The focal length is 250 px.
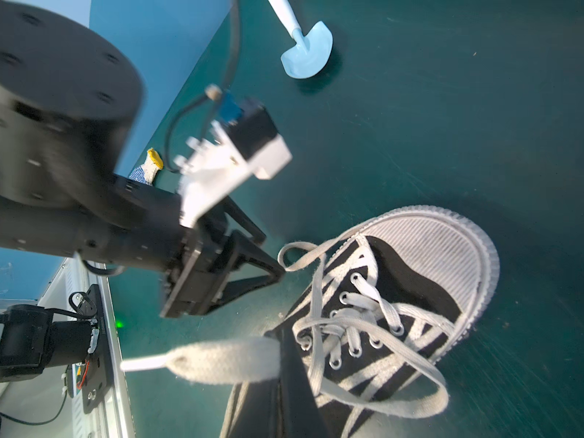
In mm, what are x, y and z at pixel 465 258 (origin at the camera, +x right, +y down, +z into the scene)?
(107, 22, 165)

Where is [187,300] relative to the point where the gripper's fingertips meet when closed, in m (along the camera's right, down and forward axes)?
(-0.063, 0.008, 0.068)

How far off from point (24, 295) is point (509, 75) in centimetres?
101.2

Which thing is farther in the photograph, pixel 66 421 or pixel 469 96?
pixel 66 421

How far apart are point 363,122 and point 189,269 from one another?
0.730 ft

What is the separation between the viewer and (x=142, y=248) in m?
0.146

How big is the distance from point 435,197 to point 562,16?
6.50 inches

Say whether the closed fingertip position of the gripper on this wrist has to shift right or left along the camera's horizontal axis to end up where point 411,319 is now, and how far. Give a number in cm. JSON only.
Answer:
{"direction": "right", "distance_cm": 8.3}

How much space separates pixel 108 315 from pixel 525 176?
57.7 centimetres

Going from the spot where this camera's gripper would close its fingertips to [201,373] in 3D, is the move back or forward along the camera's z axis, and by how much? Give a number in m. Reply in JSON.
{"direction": "back", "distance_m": 0.020}

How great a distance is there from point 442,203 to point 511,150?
2.35 inches

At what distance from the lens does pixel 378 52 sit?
280 mm

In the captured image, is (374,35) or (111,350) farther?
(111,350)

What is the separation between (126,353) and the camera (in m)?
0.381

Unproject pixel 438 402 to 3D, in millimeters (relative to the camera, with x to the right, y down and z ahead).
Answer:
(92, 108, 174)

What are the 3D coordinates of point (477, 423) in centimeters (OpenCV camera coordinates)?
(11.7, 12.1, 17.7)

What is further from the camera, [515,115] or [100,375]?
[100,375]

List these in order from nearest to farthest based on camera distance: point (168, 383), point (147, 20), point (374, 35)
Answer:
point (374, 35), point (168, 383), point (147, 20)

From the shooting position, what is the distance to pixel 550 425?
0.163 meters

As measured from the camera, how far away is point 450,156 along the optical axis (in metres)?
0.219

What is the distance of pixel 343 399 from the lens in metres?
0.159

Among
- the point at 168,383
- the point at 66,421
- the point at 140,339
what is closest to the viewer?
the point at 168,383

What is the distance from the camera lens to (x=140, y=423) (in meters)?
0.327

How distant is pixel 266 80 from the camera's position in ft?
1.215

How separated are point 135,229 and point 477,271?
20.9 cm

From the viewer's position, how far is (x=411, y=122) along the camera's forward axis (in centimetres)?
24.2

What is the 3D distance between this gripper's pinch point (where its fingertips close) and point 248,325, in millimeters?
197
